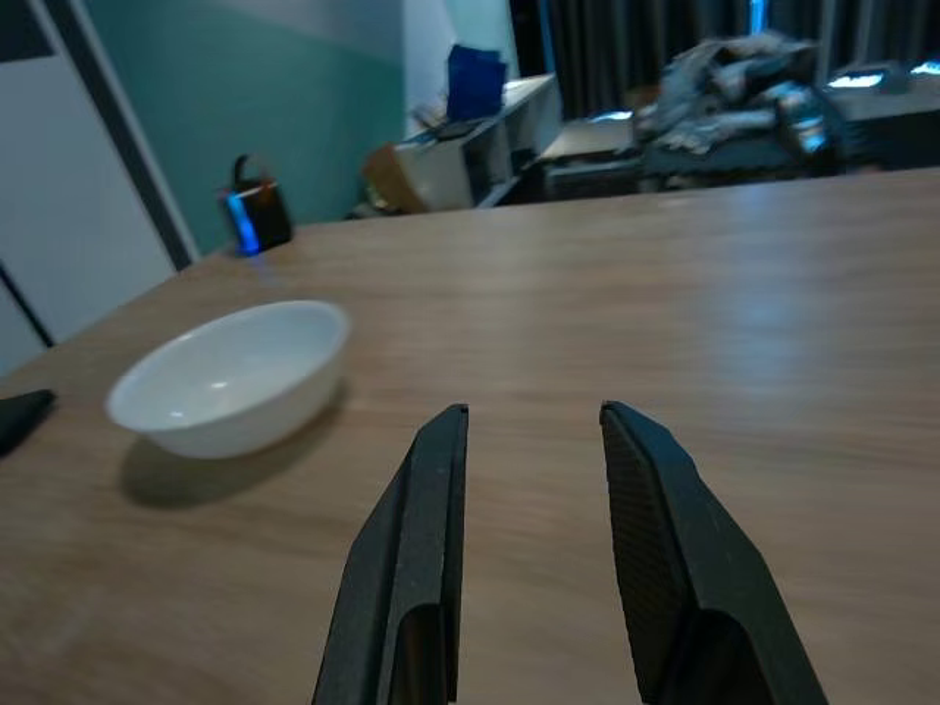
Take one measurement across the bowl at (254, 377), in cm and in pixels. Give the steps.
Actual size ≈ 12.5 cm
Edge pixels: (124, 430), (347, 341)
Apparent size = sqrt((347 - 124)^2 + (430 - 341)^2) = 240 px
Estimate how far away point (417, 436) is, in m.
0.090
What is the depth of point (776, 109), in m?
1.553
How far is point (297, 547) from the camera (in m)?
0.267
